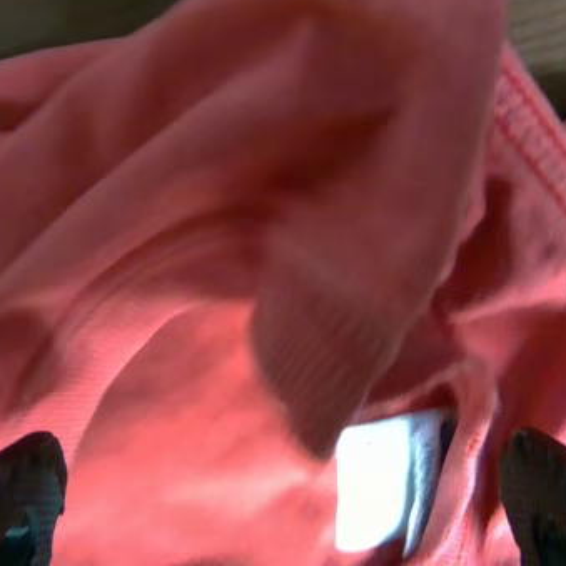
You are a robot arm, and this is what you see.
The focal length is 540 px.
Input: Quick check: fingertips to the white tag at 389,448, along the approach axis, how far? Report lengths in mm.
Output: around 33 millimeters
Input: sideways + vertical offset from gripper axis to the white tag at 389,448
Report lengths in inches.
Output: 1.1 inches right and 1.2 inches down
